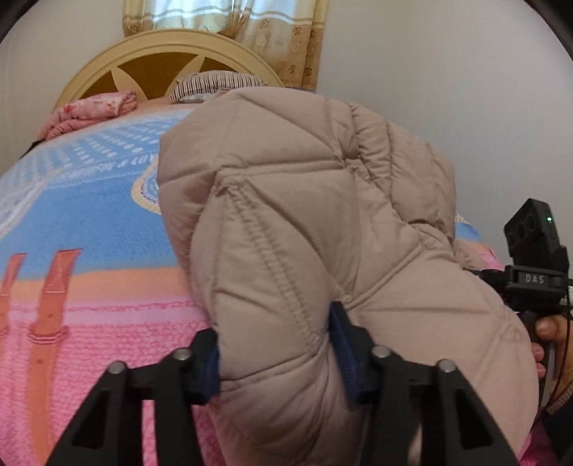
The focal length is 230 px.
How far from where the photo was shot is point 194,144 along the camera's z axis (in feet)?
0.424

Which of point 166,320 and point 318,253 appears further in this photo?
point 166,320

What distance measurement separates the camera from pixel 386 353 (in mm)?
79

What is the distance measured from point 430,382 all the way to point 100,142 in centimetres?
89.2

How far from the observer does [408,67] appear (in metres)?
1.135

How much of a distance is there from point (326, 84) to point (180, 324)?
6.534 feet

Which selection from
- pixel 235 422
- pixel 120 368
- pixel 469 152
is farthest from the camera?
pixel 469 152

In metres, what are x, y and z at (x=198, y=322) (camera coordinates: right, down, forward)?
(-0.067, 0.067, 0.158)

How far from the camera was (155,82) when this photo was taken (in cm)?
112.6

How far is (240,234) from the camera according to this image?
0.107 metres

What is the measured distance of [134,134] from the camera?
1.954 feet

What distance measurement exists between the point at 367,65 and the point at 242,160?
2.005 meters

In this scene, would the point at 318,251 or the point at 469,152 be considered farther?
the point at 469,152

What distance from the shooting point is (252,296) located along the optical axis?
0.099 metres

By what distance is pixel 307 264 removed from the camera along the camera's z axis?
11.3 centimetres

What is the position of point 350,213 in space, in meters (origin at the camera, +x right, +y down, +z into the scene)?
(0.041, -0.013, 0.146)

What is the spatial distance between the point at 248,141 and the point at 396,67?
1.793 metres

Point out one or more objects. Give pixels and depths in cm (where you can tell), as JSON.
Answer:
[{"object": "cream headboard", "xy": [166, 54]}, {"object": "beige quilted puffer jacket", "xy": [306, 218], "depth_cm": 12.2}, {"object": "pink folded cloth", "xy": [94, 111]}, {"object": "striped pillow", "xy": [215, 85], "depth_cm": 112.2}]
